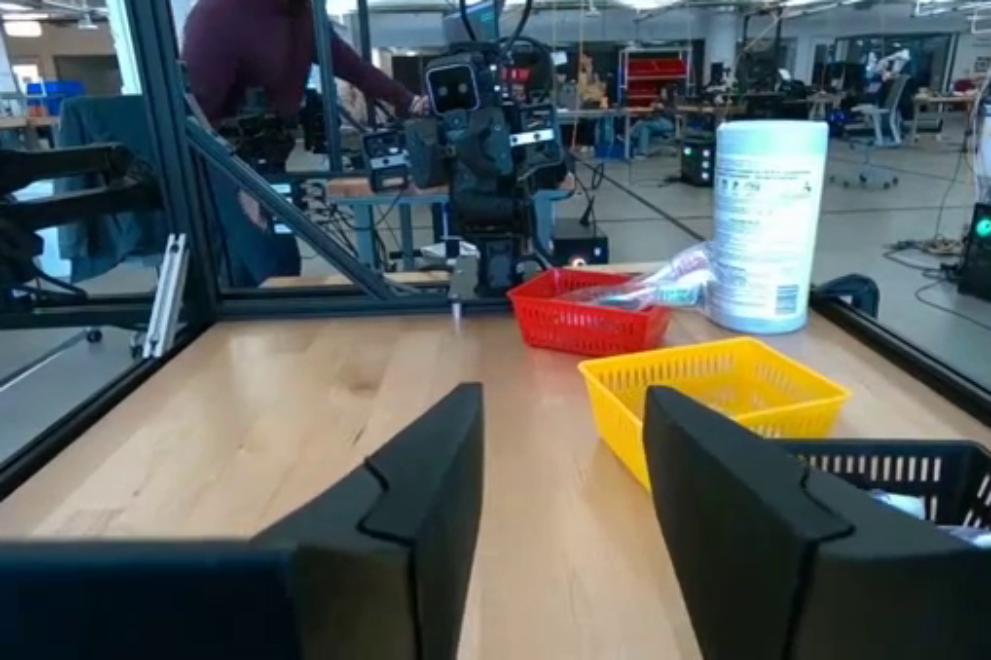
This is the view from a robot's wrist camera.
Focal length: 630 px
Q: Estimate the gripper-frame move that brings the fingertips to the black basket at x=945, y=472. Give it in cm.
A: right by 23.8 cm, down by 15.8 cm, forward by 20.7 cm
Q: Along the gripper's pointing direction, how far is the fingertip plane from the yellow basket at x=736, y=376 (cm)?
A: ~36.7 cm
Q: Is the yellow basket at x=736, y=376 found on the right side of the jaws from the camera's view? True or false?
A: true
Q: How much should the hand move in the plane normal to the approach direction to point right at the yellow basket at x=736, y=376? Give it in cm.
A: right by 17.3 cm, down by 17.8 cm
